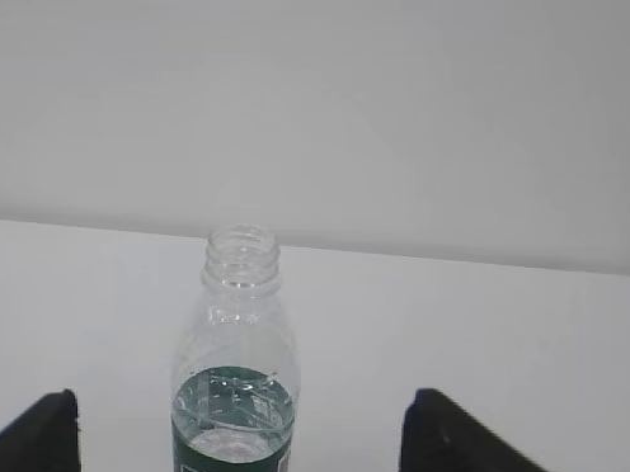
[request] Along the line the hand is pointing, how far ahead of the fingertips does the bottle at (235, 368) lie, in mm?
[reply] 120 mm
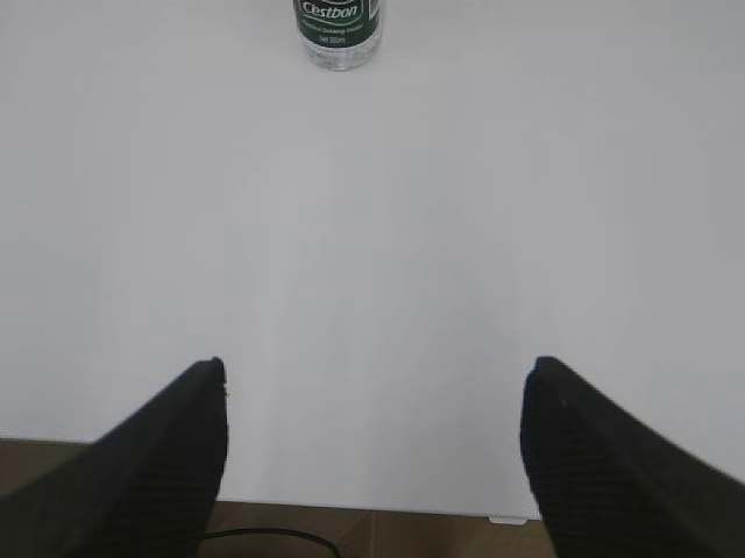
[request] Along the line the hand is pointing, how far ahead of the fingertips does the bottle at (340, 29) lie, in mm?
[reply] 301 mm
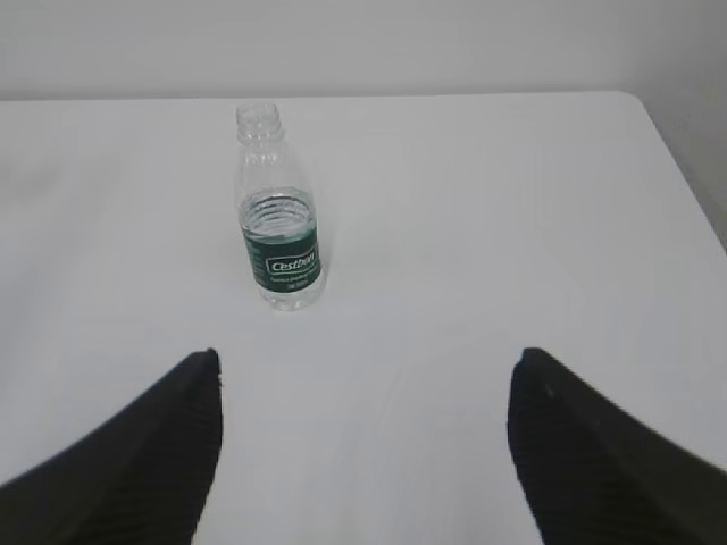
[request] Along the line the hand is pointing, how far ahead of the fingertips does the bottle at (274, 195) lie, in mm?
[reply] 286 mm
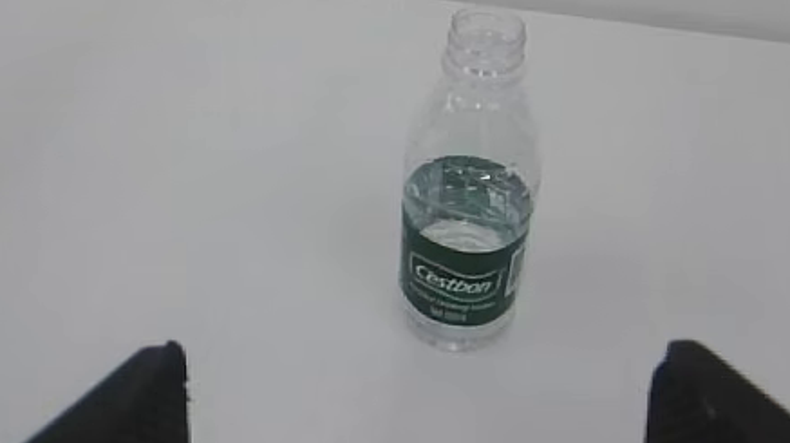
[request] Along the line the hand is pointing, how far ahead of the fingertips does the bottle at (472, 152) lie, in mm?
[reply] 227 mm
